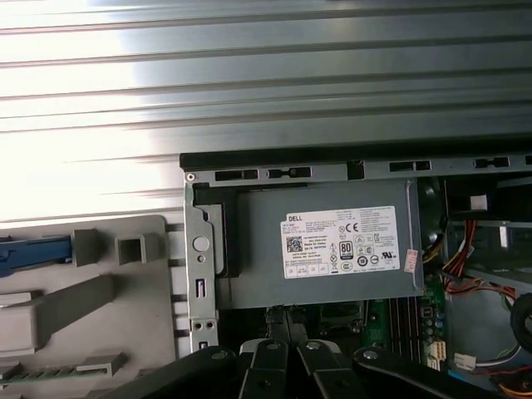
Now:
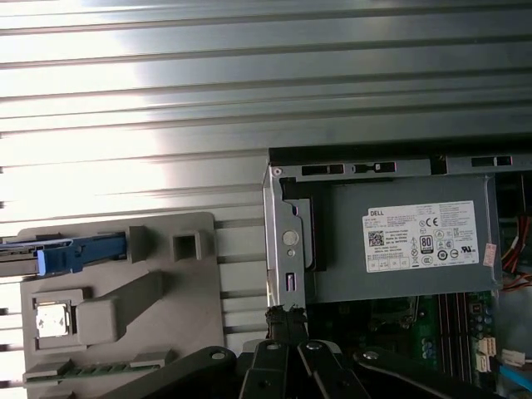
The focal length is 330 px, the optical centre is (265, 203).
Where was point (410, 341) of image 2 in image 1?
[360, 345]
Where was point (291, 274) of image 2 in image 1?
[201, 280]
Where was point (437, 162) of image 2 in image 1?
[355, 167]
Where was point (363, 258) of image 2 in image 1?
[281, 264]
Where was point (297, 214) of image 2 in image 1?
[208, 219]
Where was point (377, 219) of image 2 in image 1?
[296, 225]
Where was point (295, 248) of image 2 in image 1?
[206, 255]
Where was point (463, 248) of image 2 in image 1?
[384, 254]
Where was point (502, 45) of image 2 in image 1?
[457, 47]
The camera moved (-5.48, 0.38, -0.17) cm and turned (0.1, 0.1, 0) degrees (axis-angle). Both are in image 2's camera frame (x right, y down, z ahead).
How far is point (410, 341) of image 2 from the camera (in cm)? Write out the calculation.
Same point in image 1: (360, 345)
Lens distortion: small
Corrected for the turn = (360, 345) rotated by (-0.1, -0.1, 0) degrees = (359, 346)
Shift in x = 359 − 410 = -51 px
Pixels from centre = 359 − 265 = 94 px
Depth = (focal length × move right − pixels from centre × move ahead) ÷ shift = (330 × (-5.48) − 94 × (-0.17)) ÷ (-51) = (-1808.4 − (-15.98)) ÷ (-51) = -1792.42 ÷ (-51) = 35.1 cm
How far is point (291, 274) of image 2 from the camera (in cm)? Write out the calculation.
Same point in image 1: (201, 280)
Lens distortion: small
Corrected for the turn = (201, 280) rotated by (-0.1, -0.1, 0) degrees = (200, 281)
Shift in x = 200 − 291 = -91 px
Pixels from centre = 200 − 265 = -65 px
Depth = (focal length × move right − pixels from centre × move ahead) ÷ shift = (330 × (-5.48) − (-65) × (-0.17)) ÷ (-91) = (-1808.4 − 11.05) ÷ (-91) = -1819.45 ÷ (-91) = 20.0 cm
